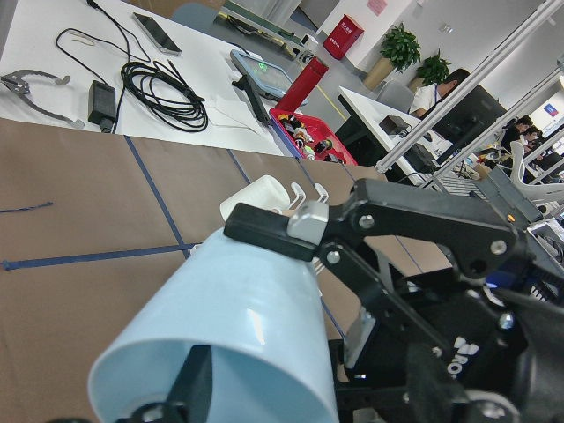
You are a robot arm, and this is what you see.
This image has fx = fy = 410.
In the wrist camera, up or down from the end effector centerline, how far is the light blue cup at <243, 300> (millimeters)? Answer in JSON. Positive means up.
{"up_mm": 25}
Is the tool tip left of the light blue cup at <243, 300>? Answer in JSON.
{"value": false}
